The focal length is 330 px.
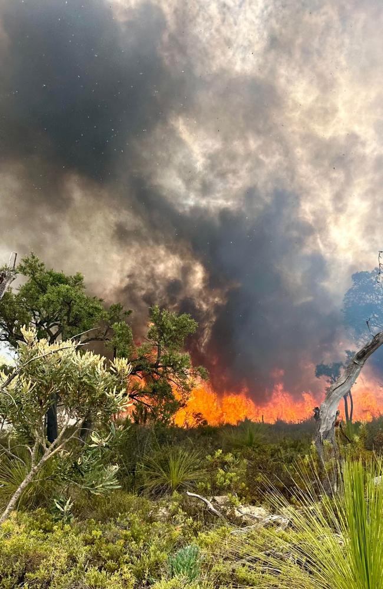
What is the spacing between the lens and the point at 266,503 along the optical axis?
691 cm

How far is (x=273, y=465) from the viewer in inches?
362

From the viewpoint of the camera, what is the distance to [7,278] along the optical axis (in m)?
4.44

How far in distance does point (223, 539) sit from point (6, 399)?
416 centimetres

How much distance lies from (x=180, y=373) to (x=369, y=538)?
10448mm

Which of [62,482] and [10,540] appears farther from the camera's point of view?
[62,482]

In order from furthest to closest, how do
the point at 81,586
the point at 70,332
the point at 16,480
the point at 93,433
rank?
the point at 70,332, the point at 16,480, the point at 93,433, the point at 81,586

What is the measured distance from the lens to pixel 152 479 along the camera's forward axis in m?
8.35

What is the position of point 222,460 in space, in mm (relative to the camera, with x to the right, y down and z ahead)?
(908, 4868, 9539)

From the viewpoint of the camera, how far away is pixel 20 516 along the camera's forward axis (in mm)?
5398

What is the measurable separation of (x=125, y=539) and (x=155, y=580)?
140cm

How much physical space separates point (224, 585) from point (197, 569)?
1.38 feet

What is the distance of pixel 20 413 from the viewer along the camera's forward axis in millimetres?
5598

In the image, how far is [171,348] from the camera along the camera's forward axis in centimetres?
1284

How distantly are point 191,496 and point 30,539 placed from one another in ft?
12.4

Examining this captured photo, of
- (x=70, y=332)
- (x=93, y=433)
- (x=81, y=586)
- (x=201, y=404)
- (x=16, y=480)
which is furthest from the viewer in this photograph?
(x=201, y=404)

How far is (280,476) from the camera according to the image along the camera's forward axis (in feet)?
27.7

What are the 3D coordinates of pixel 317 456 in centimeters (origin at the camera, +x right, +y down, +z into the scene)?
(337, 431, 866)

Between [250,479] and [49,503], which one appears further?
[250,479]

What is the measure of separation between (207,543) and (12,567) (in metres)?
2.52

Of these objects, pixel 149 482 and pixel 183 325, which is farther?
pixel 183 325

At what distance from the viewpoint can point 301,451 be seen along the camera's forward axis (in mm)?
11172

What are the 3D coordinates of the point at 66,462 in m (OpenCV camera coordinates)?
(-2.25, 3.03, 5.86)
